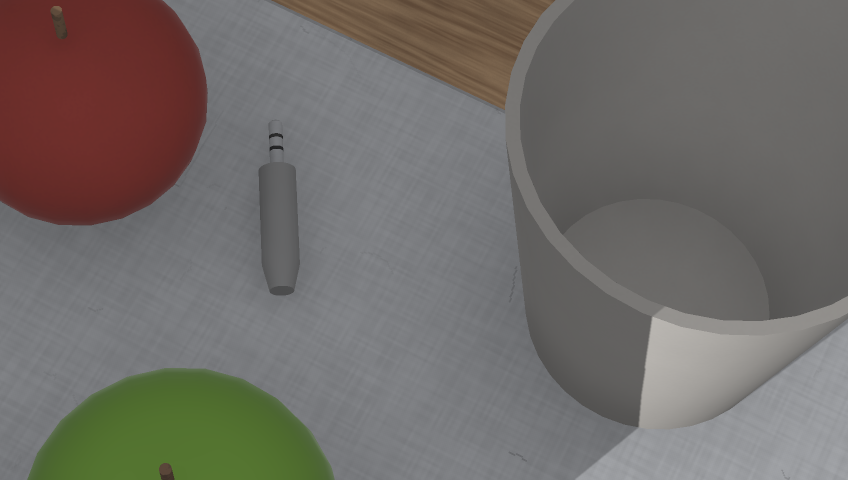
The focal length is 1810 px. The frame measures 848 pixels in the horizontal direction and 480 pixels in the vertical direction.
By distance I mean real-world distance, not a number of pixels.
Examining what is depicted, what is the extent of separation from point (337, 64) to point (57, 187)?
94mm

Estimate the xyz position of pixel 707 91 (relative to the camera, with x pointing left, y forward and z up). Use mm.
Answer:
(-66, 424, 35)

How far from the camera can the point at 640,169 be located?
450mm

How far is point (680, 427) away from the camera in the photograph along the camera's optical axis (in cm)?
44.0

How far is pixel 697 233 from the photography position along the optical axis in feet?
1.502

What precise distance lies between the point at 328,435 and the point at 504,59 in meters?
0.801

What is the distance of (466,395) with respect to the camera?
1.446ft

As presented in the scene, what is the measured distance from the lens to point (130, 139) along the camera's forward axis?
16.30 inches

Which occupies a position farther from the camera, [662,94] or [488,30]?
[488,30]

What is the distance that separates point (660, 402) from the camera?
0.411 m

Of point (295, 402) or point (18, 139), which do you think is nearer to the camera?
point (18, 139)

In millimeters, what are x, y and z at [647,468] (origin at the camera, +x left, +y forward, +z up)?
(-54, 435, -55)

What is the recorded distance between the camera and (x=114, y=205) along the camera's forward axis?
42.6 cm

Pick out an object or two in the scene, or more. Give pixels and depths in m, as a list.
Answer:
- plug (279, 217): 0.448 m

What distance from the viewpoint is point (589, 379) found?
0.415 m

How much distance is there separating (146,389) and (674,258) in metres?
0.145

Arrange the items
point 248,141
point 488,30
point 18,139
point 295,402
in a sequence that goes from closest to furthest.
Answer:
1. point 18,139
2. point 295,402
3. point 248,141
4. point 488,30

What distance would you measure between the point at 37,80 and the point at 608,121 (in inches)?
5.22
